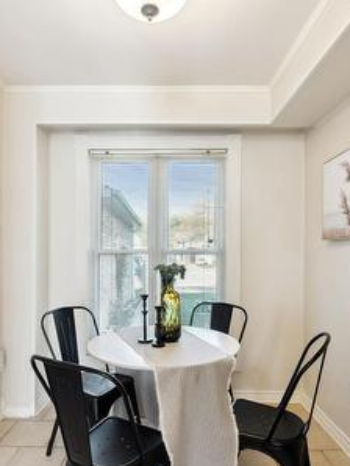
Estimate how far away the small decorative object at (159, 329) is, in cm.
212.9
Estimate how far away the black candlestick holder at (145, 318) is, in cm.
216.1
